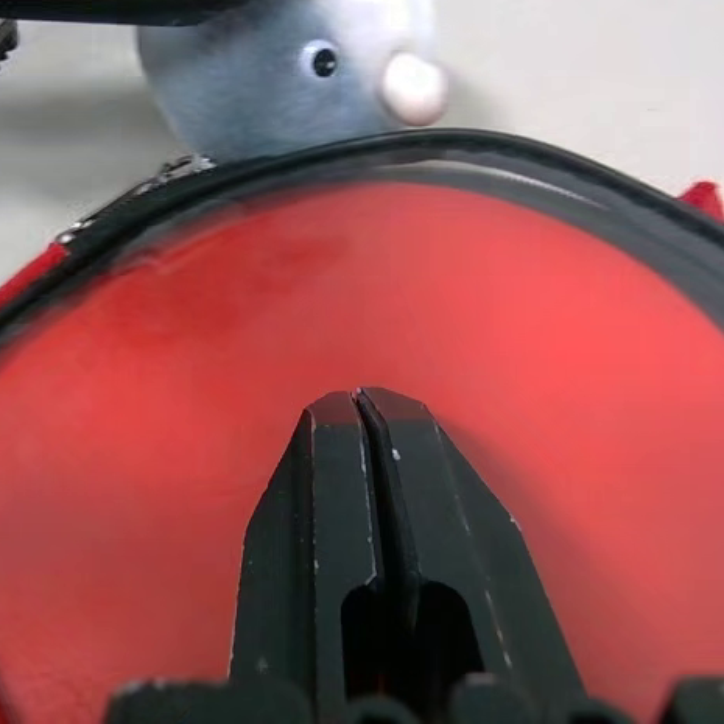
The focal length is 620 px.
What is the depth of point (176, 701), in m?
0.051
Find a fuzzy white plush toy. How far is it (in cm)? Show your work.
Pixel: (327, 61)
Edges: (153, 92), (431, 37)
Size in the image = √((431 - 153)² + (92 - 37)²) = 283 px
Physical size ≈ 6.5 cm
Depth = focal length × physical size / size in the image = 620 × 6.5 / 283 = 14.2 cm
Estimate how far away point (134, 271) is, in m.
0.127
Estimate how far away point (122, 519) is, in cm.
10.1
